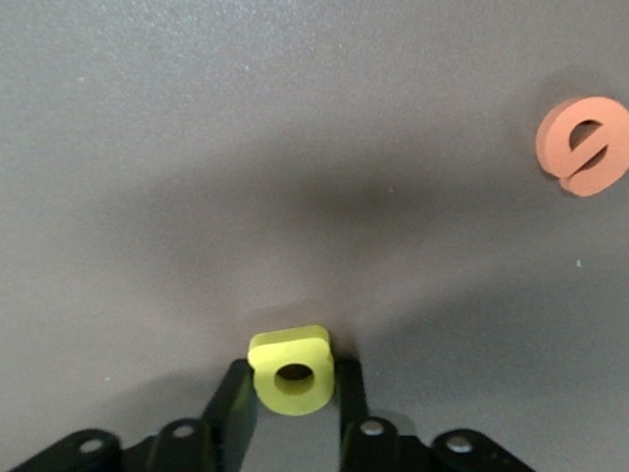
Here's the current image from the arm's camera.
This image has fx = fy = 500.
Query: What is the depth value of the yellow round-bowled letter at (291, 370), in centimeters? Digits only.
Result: 15.7
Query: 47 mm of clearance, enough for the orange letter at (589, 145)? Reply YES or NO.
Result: YES.
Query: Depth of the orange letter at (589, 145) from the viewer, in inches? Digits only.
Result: 5.4
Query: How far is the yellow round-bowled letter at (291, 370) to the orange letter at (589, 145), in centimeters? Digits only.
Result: 10.9
